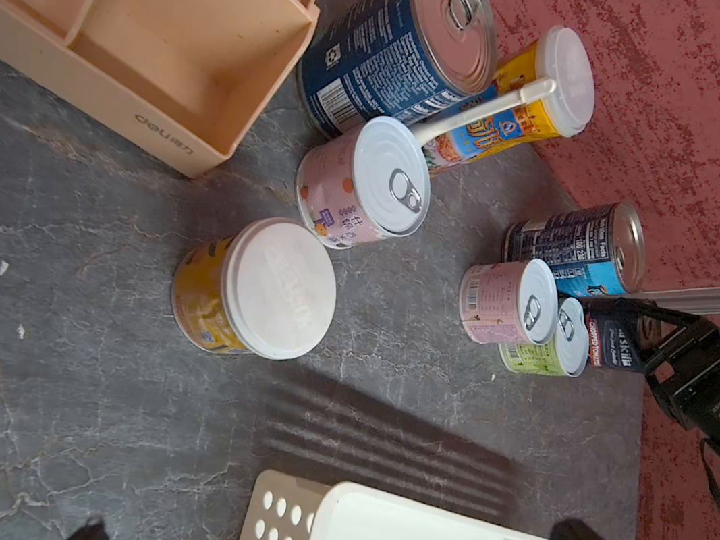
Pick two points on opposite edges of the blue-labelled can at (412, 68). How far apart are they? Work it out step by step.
Actual span ≈ 8.4 cm
Opposite edges: (359, 0), (443, 108)
Span in the image = √((443 − 359)² + (108 − 0)²) = 137 px
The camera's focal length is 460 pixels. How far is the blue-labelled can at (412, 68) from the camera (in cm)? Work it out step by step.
Depth = focal length × actual span / span in the image = 460 × 8.4 / 137 = 28.2 cm
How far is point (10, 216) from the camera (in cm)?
21.7
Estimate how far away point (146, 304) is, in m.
0.254
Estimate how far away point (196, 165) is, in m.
0.255
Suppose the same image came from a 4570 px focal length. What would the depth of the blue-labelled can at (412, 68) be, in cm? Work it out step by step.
Depth = focal length × actual span / span in the image = 4570 × 8.4 / 137 = 280.2 cm
